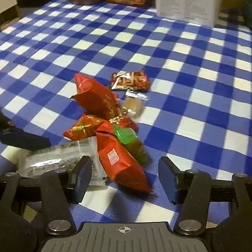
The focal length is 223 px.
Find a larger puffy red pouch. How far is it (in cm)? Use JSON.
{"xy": [95, 96], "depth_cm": 23.5}
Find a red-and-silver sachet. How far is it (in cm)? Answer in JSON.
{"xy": [131, 80], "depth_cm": 29.6}
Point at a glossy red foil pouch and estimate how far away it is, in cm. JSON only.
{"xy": [122, 157], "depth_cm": 17.4}
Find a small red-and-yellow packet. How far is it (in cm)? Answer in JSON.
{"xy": [82, 130], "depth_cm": 22.7}
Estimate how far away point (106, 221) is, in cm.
17.1
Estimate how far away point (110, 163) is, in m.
0.17
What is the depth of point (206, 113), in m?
0.25
